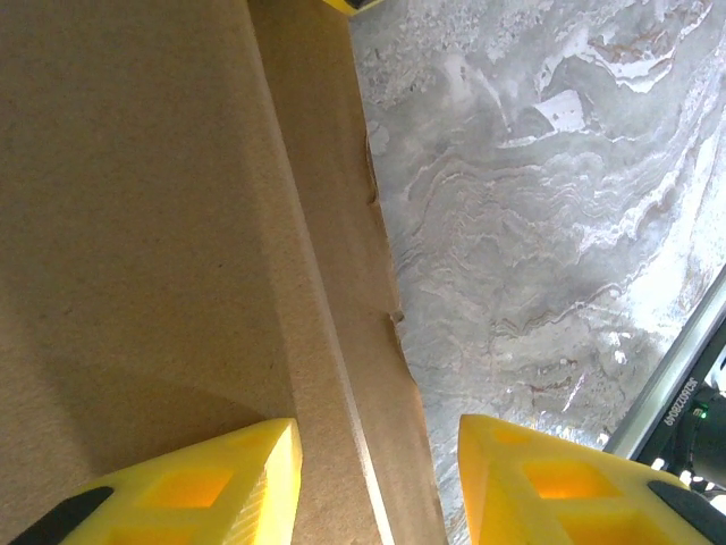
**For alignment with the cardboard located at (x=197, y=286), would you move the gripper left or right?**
left

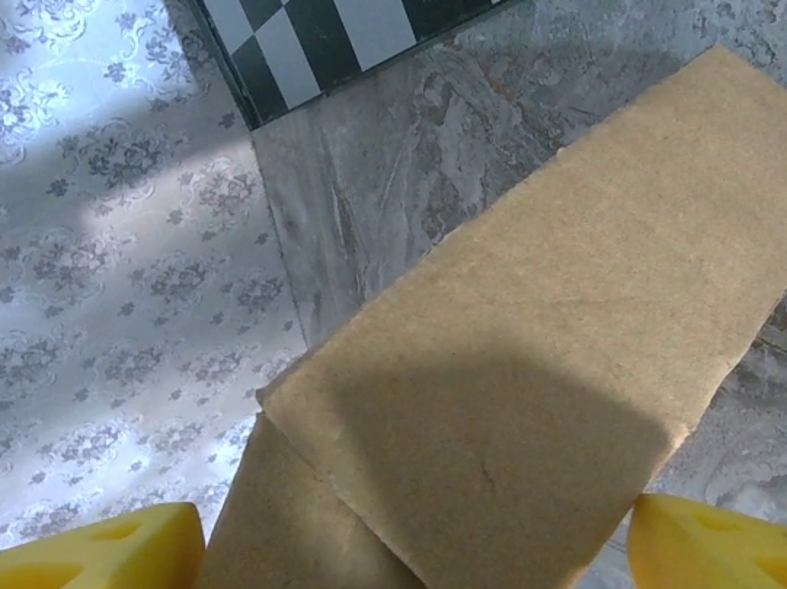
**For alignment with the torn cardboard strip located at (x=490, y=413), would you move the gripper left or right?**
right

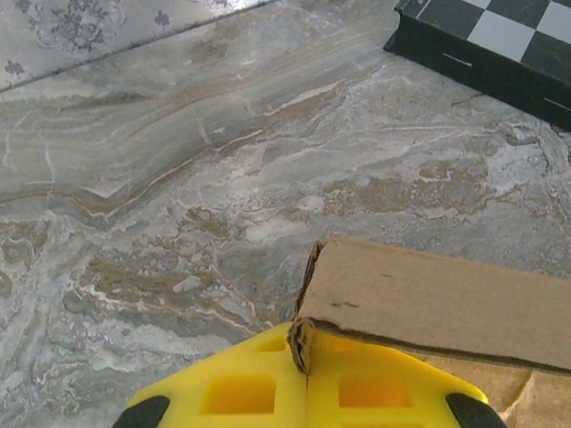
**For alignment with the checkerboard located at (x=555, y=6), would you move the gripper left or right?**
right

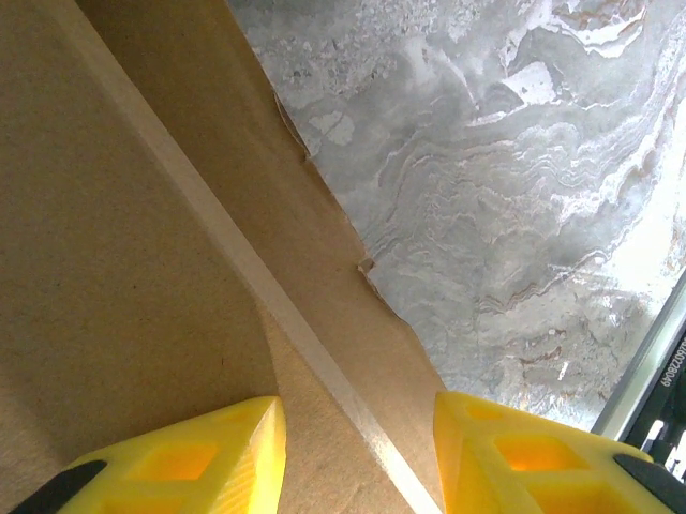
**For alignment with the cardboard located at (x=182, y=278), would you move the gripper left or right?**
left

